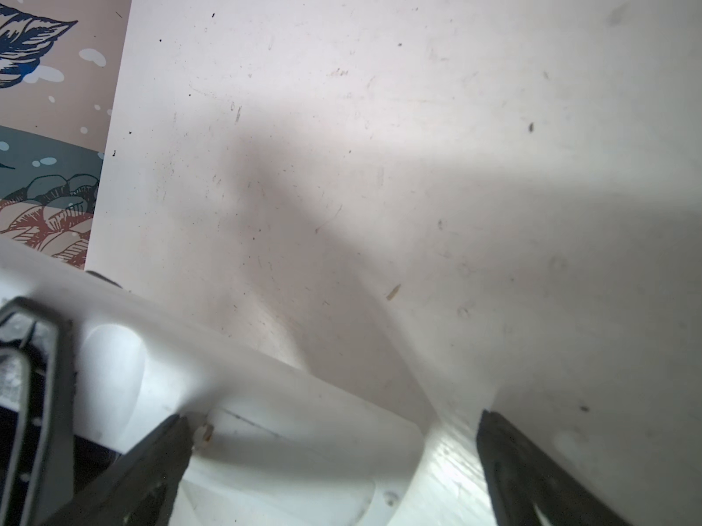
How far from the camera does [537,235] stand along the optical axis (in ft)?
0.326

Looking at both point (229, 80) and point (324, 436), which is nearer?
point (324, 436)

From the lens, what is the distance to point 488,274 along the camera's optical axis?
107 millimetres

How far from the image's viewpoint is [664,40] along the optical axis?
0.085m

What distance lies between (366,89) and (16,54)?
467 mm

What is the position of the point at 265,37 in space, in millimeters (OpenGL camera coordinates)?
(-55, 135, -184)

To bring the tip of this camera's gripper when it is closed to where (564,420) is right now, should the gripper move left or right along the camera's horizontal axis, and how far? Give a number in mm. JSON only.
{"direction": "right", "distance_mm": 70}

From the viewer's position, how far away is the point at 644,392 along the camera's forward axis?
8.4 centimetres

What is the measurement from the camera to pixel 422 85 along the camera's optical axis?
0.123 metres

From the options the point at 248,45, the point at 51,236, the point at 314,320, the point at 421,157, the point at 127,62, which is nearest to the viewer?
the point at 421,157

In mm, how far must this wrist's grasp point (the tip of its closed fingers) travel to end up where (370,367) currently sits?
39

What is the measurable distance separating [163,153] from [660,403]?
334 mm

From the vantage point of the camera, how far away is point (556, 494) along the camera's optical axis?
0.066 m

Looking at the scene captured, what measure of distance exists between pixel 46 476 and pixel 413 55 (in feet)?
0.620

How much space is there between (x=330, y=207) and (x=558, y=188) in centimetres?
9.1

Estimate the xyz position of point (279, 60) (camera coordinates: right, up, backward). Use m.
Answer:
(-0.043, 0.114, -0.174)

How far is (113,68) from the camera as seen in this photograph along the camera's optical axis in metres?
0.390

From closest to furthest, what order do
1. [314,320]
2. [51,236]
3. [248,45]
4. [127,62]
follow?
[314,320]
[248,45]
[127,62]
[51,236]

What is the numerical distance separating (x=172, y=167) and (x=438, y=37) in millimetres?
231

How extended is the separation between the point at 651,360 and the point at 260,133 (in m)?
0.196

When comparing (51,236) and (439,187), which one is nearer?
(439,187)

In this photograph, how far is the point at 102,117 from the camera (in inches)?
15.68

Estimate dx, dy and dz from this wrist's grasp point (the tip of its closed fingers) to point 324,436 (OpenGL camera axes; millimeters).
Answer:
(-2, -3, -1)

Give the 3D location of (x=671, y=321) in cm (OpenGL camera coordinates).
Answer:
(8.3, -1.4, -8.2)

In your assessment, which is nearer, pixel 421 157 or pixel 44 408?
pixel 44 408

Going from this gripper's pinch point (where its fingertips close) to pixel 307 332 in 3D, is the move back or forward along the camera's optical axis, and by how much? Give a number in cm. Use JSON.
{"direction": "forward", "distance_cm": 5.7}

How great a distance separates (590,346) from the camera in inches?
3.58
